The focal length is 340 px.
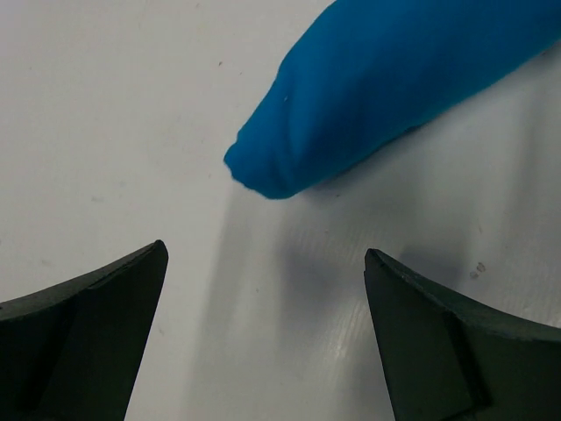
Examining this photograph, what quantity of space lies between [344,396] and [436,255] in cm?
9.3

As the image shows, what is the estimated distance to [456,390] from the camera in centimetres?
7.2

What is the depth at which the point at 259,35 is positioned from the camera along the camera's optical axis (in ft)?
0.814

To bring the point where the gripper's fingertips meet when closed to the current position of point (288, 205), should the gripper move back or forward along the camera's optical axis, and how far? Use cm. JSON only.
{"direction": "forward", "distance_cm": 7.1}

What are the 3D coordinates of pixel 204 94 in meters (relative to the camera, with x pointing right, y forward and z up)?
(-0.057, 0.263, 0.091)

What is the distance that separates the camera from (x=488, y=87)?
17.9 cm

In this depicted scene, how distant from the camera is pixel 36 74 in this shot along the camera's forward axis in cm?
37.1

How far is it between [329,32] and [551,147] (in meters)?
0.122

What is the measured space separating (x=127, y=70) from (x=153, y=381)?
0.261m

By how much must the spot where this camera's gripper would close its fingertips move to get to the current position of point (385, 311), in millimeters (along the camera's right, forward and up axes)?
(43, -29, -17)

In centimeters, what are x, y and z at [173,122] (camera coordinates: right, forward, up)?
(-8.4, 27.3, 7.2)

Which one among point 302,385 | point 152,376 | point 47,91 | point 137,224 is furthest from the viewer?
point 47,91

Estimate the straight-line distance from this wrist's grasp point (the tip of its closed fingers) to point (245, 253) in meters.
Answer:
0.082

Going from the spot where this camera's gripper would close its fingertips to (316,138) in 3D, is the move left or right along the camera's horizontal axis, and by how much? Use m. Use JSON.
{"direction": "right", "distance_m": 0.021}

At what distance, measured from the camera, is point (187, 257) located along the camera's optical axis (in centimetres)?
25.0

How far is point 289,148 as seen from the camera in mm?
145

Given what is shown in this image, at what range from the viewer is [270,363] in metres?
0.212

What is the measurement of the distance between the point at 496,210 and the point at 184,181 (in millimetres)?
203

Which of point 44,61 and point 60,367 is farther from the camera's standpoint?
point 44,61

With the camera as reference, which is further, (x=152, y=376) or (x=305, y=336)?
(x=152, y=376)

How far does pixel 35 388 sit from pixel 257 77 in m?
0.221

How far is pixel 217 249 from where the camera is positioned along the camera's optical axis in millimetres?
239

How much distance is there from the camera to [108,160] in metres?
0.302

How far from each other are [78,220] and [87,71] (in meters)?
0.147

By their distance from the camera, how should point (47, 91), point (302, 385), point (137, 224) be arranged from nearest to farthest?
point (302, 385)
point (137, 224)
point (47, 91)

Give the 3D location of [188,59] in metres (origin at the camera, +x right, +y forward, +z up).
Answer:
(-0.073, 0.275, 0.124)

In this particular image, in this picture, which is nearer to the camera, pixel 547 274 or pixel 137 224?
pixel 547 274
